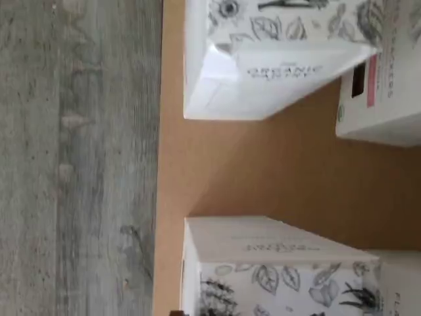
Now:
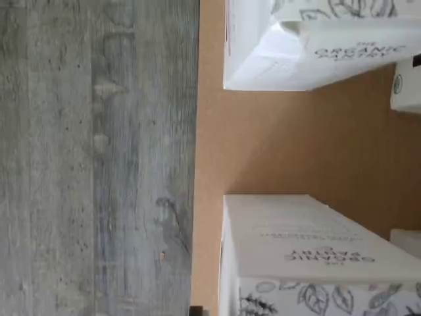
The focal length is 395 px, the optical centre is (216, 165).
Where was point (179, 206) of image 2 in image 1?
[142, 233]
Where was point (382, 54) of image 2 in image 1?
[304, 74]
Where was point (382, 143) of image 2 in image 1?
[329, 167]
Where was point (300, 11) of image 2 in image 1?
[230, 35]
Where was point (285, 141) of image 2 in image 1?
[241, 166]
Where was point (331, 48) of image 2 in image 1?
[260, 67]
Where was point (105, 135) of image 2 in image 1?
[70, 164]
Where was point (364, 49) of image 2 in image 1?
[288, 69]
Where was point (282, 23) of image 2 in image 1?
[217, 44]
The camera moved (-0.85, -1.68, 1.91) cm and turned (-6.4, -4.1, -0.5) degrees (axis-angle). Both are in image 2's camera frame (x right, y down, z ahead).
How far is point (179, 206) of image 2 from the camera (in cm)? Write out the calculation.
In image 1: (142, 233)
Lens distortion: small
Without the rotation = (142, 233) rotated by (6.4, 4.1, 0.5) degrees = (171, 187)
Shift in y = 187 - 206 = -19 px
Pixels from centre = 187 - 165 = 22 px
Depth = (focal length * move down - pixels from centre * move ahead) / shift = (395 * (-1.68) - 22 * 1.91) / (-19) = (-663.6 - 42.02) / (-19) = -705.62 / (-19) = 37.1 cm
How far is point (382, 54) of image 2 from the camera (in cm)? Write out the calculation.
In image 1: (304, 74)
Lens distortion: small
Without the rotation = (304, 74) rotated by (6.4, 4.1, 0.5) degrees = (339, 25)
Shift in x = 339 - 382 = -43 px
Pixels from centre = 339 - 216 = 123 px
Depth = (focal length * move right - pixels from centre * move ahead) / shift = (395 * (-0.85) - 123 * 1.91) / (-43) = (-335.75 - 234.93) / (-43) = -570.68 / (-43) = 13.3 cm
